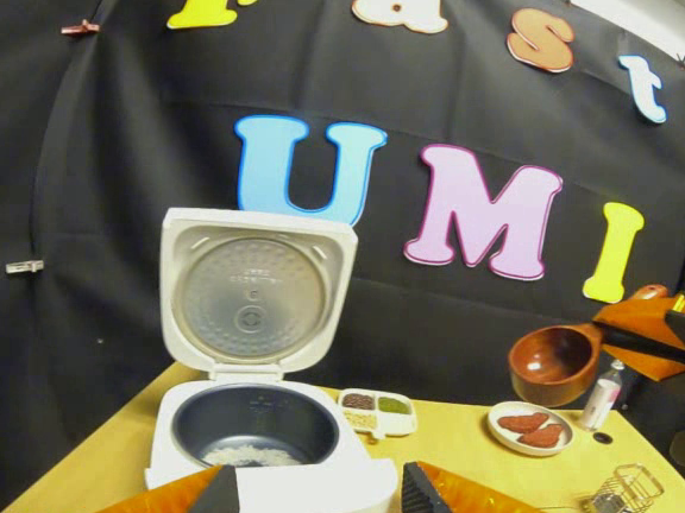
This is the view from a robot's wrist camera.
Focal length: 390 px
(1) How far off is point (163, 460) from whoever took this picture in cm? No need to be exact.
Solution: 30 cm
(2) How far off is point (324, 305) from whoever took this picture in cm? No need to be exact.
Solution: 50 cm
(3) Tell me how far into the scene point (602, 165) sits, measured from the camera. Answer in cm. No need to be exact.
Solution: 75 cm
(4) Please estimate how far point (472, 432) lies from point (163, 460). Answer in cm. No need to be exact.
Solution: 60 cm
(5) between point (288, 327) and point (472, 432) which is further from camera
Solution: point (472, 432)
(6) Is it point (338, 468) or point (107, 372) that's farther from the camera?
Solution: point (107, 372)
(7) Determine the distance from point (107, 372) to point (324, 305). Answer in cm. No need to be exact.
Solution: 70 cm
